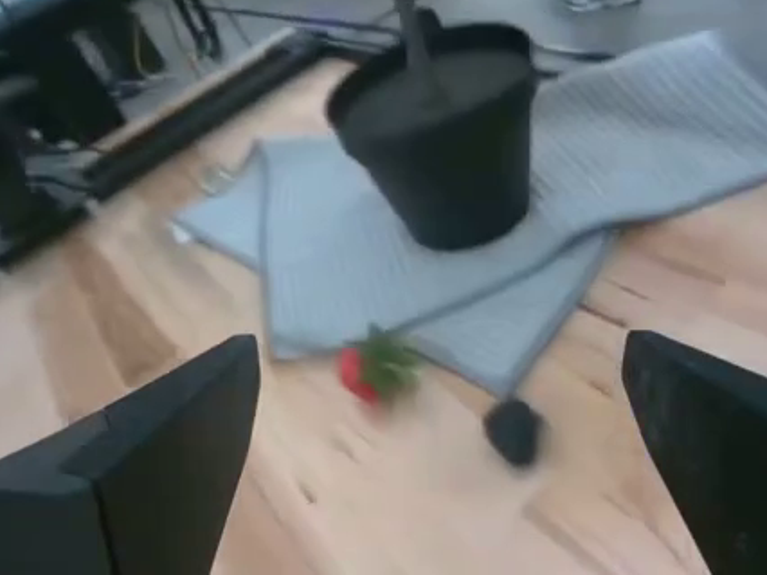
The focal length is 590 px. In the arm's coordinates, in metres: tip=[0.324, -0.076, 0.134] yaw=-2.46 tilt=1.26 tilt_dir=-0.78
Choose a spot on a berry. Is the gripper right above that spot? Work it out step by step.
Berry: at (514, 429)
Going straight down, the gripper lands: below the image
Gap right in the image ≈ 0.002 m
Gap up in the image ≈ 0.068 m
Image right, in the arm's axes = (cos(yaw), sin(yaw)) = (cos(-2.46), sin(-2.46)) = (-0.777, -0.630)
Image up, in the arm's axes = (-sin(yaw), cos(yaw)) = (0.630, -0.777)
Move = gap right * image right + gap up * image up = 0.002 * (-0.777, -0.630) + 0.068 * (0.630, -0.777) = (0.041, -0.054) m
Target = tip + move = (0.324, -0.076) + (0.041, -0.054) = (0.365, -0.130) m
Distance to move = sqrt(0.041^2 + (-0.054)^2) = 0.068 m
Lined up (within 0.02 m)? 0.068 >= 0.02, so no
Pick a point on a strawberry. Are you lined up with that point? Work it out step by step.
Strawberry: at (369, 368)
Going straight down, the gripper lands: below the image
Gap right in the image ≈ -0.059 m
Gap up in the image ≈ 0.110 m
Image right, in the arm's axes = (cos(yaw), sin(yaw)) = (cos(-2.46), sin(-2.46)) = (-0.777, -0.630)
Image up, in the arm's axes = (-sin(yaw), cos(yaw)) = (0.630, -0.777)
Move = gap right * image right + gap up * image up = -0.059 * (-0.777, -0.630) + 0.110 * (0.630, -0.777) = (0.115, -0.048) m
Target = tip + move = (0.324, -0.076) + (0.115, -0.048) = (0.439, -0.124) m
Distance to move = sqrt(0.115^2 + (-0.048)^2) = 0.125 m
Lined up (within 0.02 m)? 0.125 >= 0.02, so no
